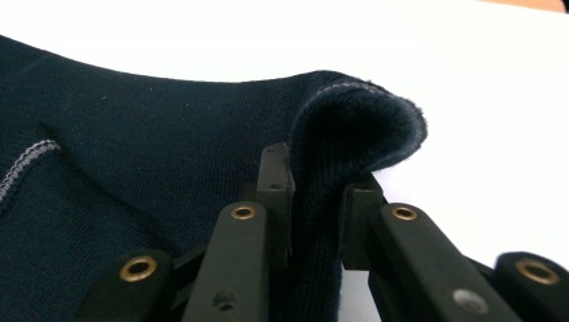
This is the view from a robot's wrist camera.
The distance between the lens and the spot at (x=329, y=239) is 3.6 inches.
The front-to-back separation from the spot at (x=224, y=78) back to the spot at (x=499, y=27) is 1.3 inches.
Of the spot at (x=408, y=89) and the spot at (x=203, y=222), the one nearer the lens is the spot at (x=203, y=222).
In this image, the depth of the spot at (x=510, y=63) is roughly 8.2 inches.
